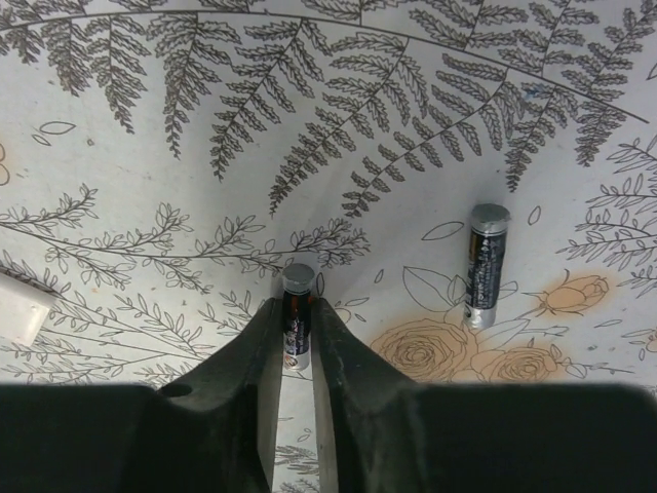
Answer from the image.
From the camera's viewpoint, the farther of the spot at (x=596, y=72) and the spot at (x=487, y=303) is the spot at (x=487, y=303).
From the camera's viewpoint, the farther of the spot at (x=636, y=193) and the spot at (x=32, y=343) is the spot at (x=32, y=343).
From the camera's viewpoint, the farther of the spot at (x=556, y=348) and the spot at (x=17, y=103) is the spot at (x=556, y=348).
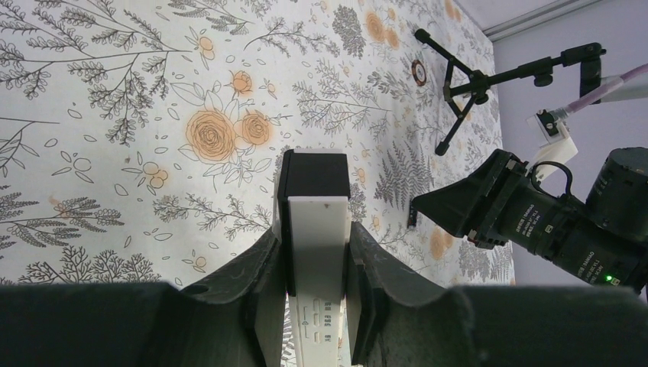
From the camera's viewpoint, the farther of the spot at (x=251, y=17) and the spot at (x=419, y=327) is the spot at (x=251, y=17).
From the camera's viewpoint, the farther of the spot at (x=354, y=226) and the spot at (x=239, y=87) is the spot at (x=239, y=87).
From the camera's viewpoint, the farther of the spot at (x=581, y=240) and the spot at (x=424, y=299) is the spot at (x=581, y=240).
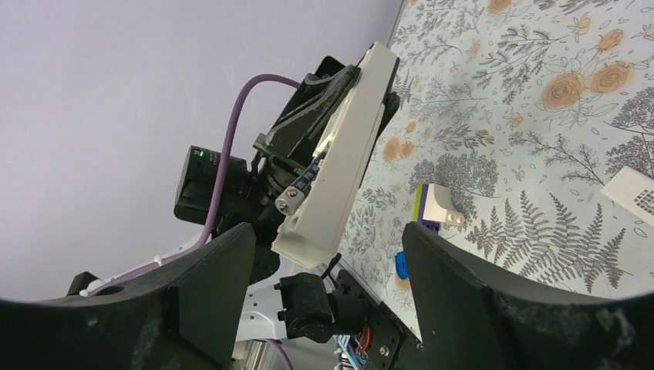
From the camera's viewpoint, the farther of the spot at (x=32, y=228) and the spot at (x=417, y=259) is the spot at (x=32, y=228).
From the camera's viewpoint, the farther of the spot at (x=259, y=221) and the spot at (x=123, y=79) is the spot at (x=123, y=79).
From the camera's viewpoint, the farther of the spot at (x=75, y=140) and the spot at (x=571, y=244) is the spot at (x=75, y=140).
